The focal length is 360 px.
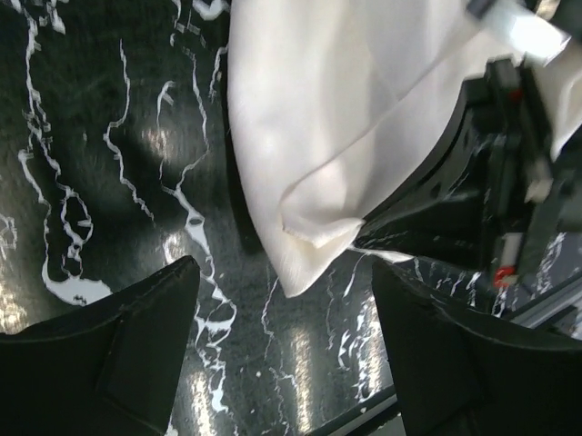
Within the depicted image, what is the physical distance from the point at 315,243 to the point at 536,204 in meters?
0.110

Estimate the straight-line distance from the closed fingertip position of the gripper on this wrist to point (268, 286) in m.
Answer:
0.086

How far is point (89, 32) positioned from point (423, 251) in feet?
0.690

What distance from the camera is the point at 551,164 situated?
131 mm

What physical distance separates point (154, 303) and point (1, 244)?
3.96 inches

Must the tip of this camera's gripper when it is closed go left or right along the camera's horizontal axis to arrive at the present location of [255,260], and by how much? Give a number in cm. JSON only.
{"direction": "left", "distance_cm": 2.1}

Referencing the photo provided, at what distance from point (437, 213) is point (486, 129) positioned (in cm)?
6.3

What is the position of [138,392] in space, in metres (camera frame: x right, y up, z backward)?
(-0.039, -0.044, -0.090)

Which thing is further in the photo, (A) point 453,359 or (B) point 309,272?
(B) point 309,272

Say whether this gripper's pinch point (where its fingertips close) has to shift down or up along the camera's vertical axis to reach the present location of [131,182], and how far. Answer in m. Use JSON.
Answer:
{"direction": "up", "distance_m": 0.038}

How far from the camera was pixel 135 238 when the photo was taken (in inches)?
7.05

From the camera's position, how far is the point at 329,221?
0.741ft

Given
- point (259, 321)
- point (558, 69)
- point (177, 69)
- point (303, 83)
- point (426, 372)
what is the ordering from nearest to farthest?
1. point (426, 372)
2. point (558, 69)
3. point (177, 69)
4. point (303, 83)
5. point (259, 321)

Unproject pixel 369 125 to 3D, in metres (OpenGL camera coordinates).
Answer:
(0.051, 0.064, -0.236)

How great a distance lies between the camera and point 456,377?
3.03 inches

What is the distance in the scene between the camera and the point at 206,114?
182mm

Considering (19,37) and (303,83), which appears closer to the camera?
(19,37)

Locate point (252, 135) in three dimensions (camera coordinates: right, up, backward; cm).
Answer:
(-2.1, 4.6, -18.9)

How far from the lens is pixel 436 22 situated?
244 mm

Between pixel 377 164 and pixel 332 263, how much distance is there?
7.7 centimetres

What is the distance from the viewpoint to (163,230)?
185 millimetres

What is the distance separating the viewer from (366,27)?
0.712 ft

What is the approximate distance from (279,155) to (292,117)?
0.077 feet

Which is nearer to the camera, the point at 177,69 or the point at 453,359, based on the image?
the point at 453,359

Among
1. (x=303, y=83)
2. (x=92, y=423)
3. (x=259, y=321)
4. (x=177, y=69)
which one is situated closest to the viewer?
(x=92, y=423)

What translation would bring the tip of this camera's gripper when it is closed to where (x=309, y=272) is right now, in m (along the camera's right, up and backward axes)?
(0.012, -0.010, -0.052)

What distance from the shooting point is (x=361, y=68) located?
8.72 inches
